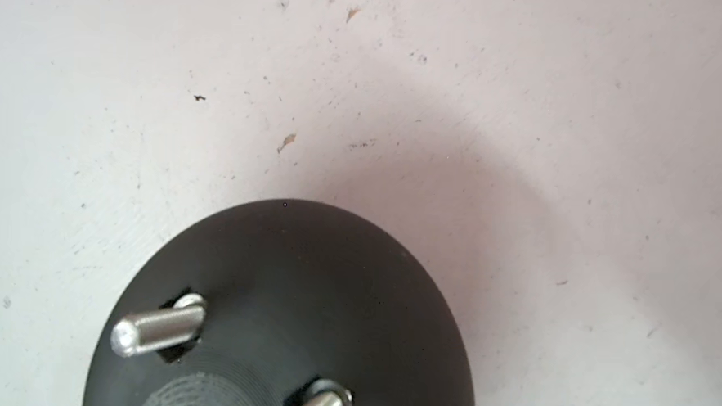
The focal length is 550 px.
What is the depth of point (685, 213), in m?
0.212
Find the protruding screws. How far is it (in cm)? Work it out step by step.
Location: (159, 329)
Edges: (112, 345), (206, 311)
Apparent size = sqrt((206 - 112)^2 + (345 - 311)^2) = 100 px
Actual size: about 2.3 cm
Distance = focal length * actual size / apparent size = 550 * 2.3 / 100 = 12.7 cm
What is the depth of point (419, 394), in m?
0.140
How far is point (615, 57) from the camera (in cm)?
22.8
